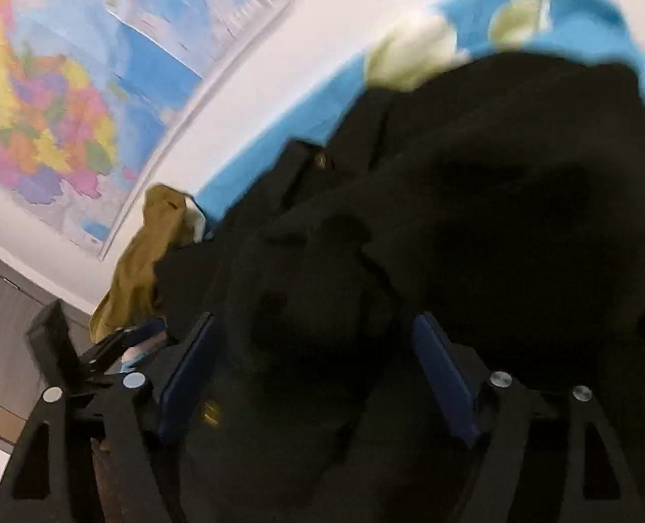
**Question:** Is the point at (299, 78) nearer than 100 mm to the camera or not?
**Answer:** No

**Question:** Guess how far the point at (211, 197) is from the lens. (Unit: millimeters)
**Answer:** Roughly 490 mm from the viewpoint.

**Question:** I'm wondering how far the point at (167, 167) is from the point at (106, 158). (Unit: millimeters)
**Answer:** About 129 mm apart.

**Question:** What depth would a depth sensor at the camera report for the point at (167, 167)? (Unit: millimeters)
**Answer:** The depth is 456 mm.

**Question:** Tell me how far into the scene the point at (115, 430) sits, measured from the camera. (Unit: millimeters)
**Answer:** Close to 53 mm.

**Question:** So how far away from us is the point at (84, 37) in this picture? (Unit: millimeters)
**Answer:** Roughly 248 mm.

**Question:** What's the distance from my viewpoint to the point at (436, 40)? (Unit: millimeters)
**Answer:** 258 mm, roughly.

